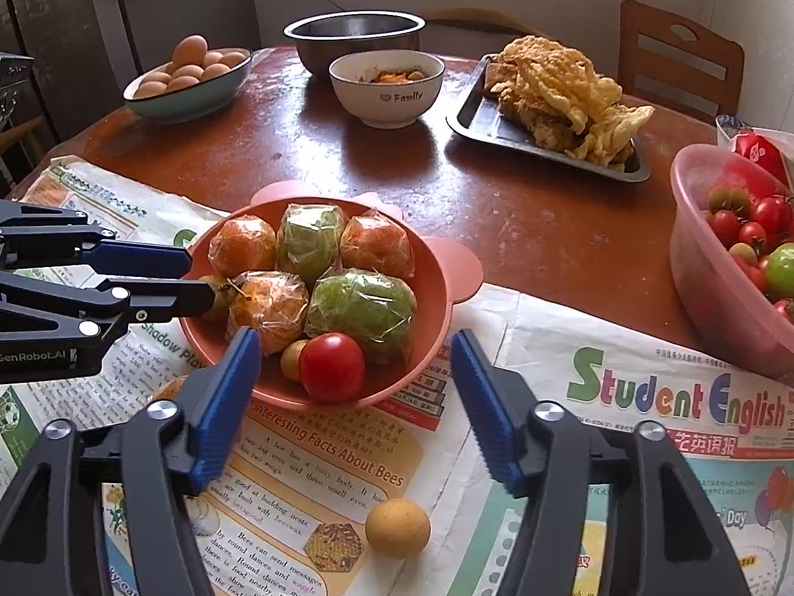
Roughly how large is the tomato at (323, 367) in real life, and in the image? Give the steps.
Physical span ~ 2.8 cm
Endpoints: (297, 367), (364, 367)
Span in the image = 364 - 297 = 67 px
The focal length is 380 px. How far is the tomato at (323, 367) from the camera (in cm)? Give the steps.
Depth = focal length * physical span / span in the image = 380 * 2.8 / 67 = 15.9 cm
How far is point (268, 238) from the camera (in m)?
0.21
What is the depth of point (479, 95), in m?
0.41
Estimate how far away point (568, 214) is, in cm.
26.0
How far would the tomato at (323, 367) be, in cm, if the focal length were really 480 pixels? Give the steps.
Depth = focal length * physical span / span in the image = 480 * 2.8 / 67 = 20.1 cm
